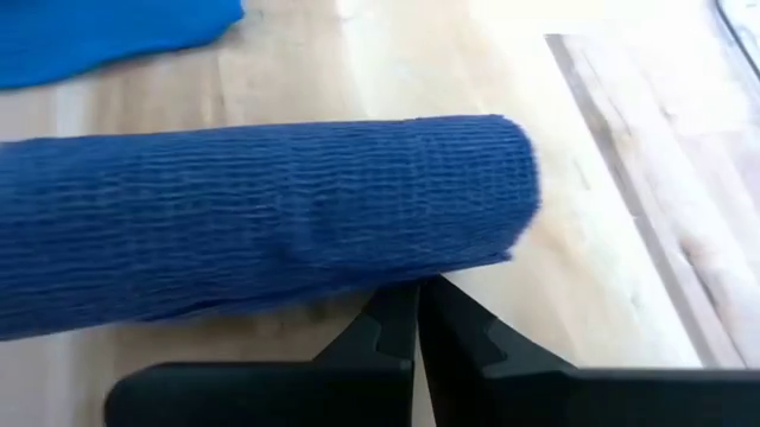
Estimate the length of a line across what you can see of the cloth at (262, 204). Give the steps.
Physical size: about 3.7 cm
Edge pixels: (254, 127), (274, 306)
Size in pixels = sqrt((274 - 254)^2 + (306 - 127)^2) = 180 px
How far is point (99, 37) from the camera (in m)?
0.10
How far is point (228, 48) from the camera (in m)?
0.11
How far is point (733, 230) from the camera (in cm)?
14.2
